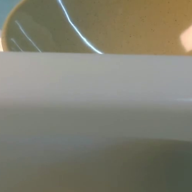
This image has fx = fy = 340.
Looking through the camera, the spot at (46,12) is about 32 cm away.
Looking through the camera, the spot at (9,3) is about 53 cm away.
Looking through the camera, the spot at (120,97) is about 12 cm away.
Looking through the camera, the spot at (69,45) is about 33 cm away.
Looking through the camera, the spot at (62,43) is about 33 cm away.
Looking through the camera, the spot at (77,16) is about 34 cm away.
